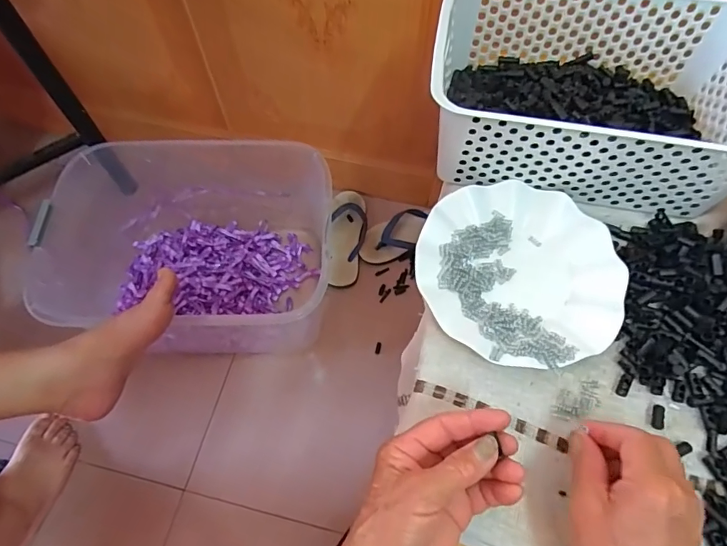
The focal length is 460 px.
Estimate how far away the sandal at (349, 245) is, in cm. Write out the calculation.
Edges: (353, 191), (339, 287)
Physical size ≈ 21.5 cm
Size in pixels = √((353 - 339)² + (287 - 191)²) = 97 px
Depth = focal length × physical size / size in pixels = 460 × 21.5 / 97 = 102.0 cm
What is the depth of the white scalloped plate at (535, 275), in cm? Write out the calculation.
Edges: (415, 275), (628, 275)
Physical size ≈ 19.7 cm
Size in pixels = 628 - 415 = 213 px
Depth = focal length × physical size / size in pixels = 460 × 19.7 / 213 = 42.5 cm
